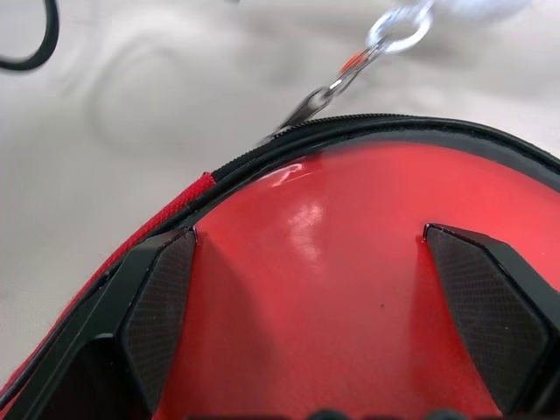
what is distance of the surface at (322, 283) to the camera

9.8cm.

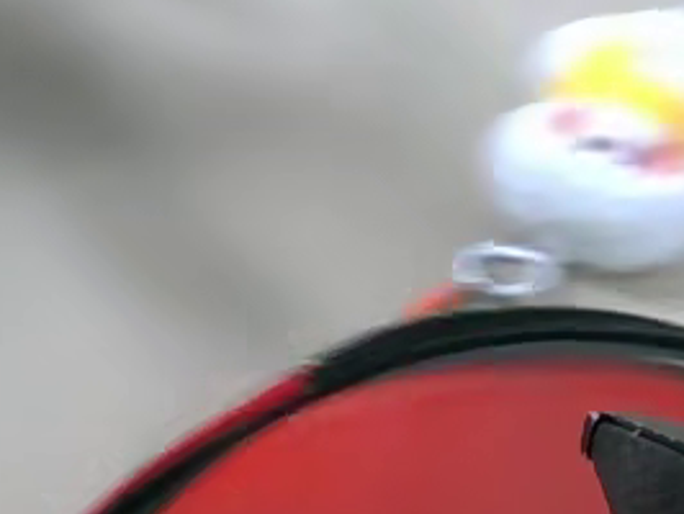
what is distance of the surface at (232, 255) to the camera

26.6cm.

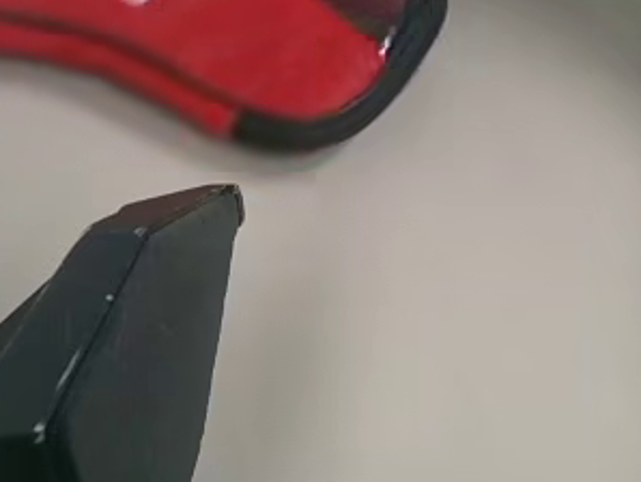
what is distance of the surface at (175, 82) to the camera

24.4cm.

